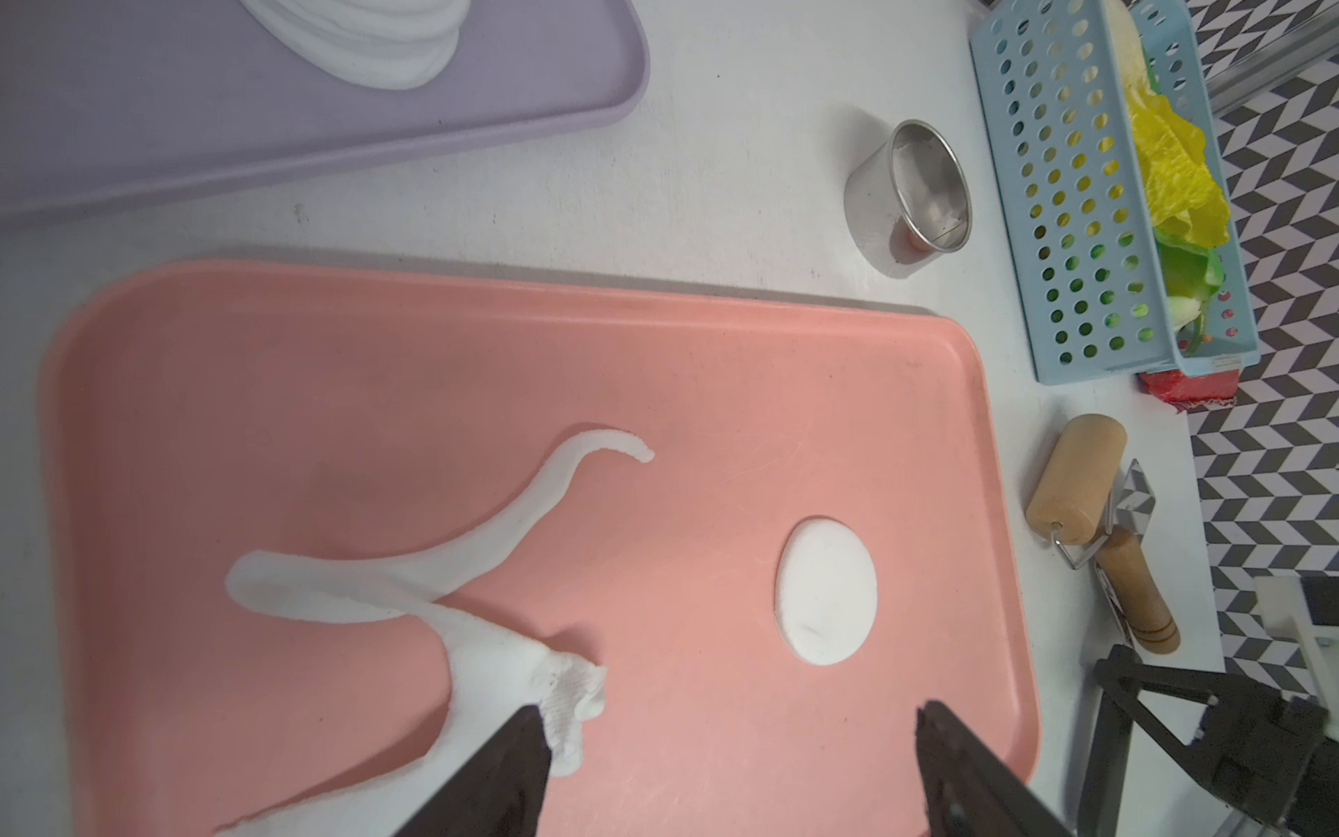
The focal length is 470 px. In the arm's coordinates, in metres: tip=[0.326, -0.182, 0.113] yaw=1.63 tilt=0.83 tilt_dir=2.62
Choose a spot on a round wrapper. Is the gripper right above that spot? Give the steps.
Round wrapper: pixel (827, 592)
Where the gripper would land: (564, 626)
Gap right in the image ≈ 0.129 m
Gap up in the image ≈ 0.005 m
Image right, in the arm's axes = (cos(yaw), sin(yaw)) = (cos(1.63), sin(1.63)) = (-0.059, 0.998)
Image up, in the arm's axes = (-sin(yaw), cos(yaw)) = (-0.998, -0.059)
Move = gap right * image right + gap up * image up = 0.129 * (-0.059, 0.998) + 0.005 * (-0.998, -0.059) = (-0.013, 0.128) m
Target = tip + move = (0.326, -0.182) + (-0.013, 0.128) = (0.313, -0.054) m
Distance to move = sqrt((-0.013)^2 + 0.128^2) = 0.129 m
Lined up (within 0.02 m)? 0.129 >= 0.02, so no
